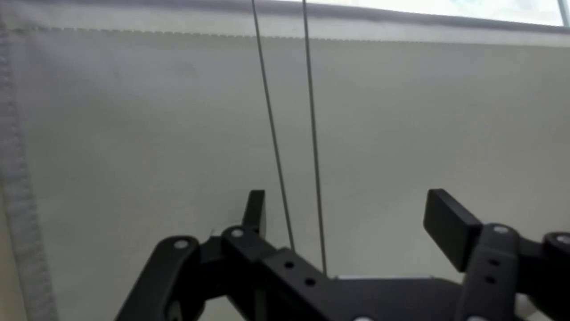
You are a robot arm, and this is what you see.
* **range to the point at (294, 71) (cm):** 19.8
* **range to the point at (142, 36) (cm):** 16.4
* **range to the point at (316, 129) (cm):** 19.9
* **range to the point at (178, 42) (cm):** 17.1
